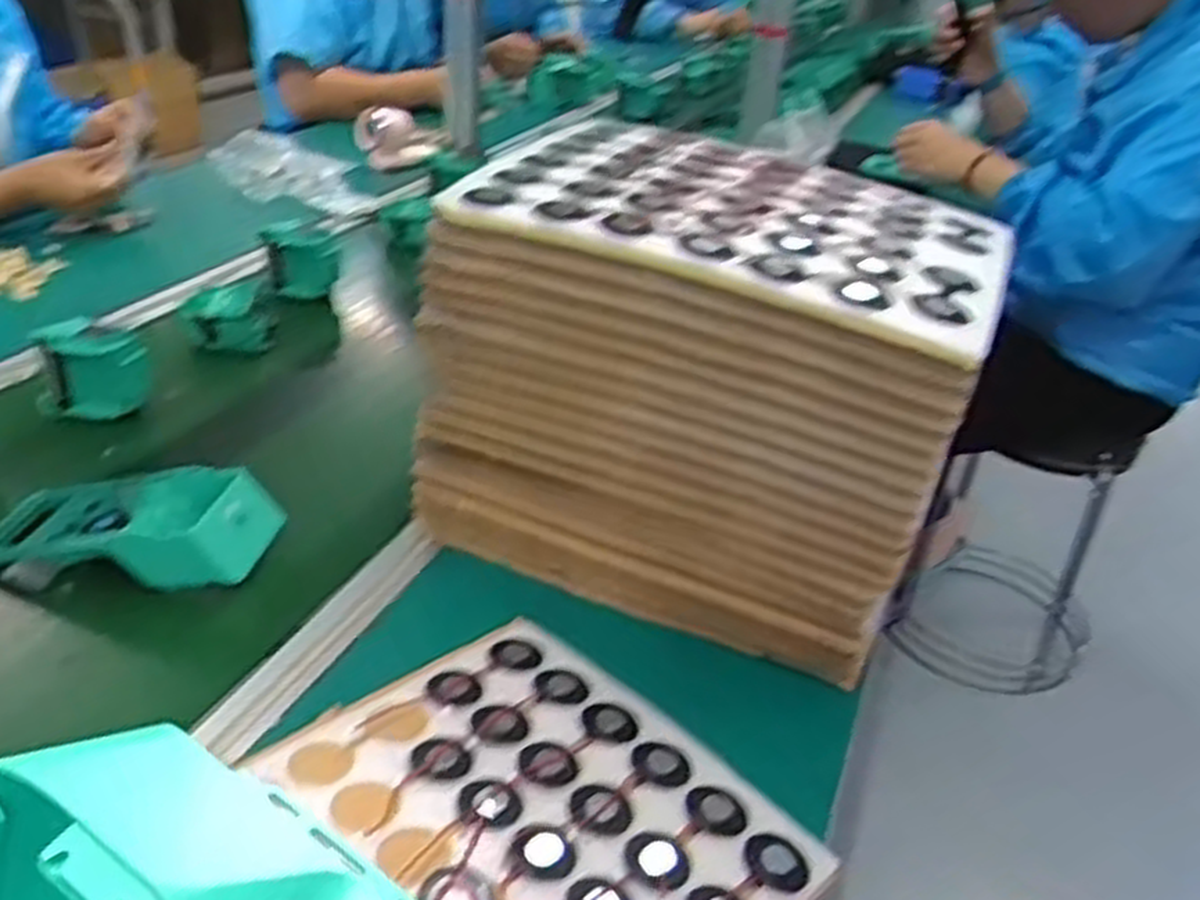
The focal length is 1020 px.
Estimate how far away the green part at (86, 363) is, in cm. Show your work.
Edge pixels: (42, 369), (151, 369)
Real span ≈ 8.9 cm
Span in pixels = 151 - 42 = 109 px
Depth = focal length * real span / span in pixels = 1020 * 8.9 / 109 = 83.3 cm
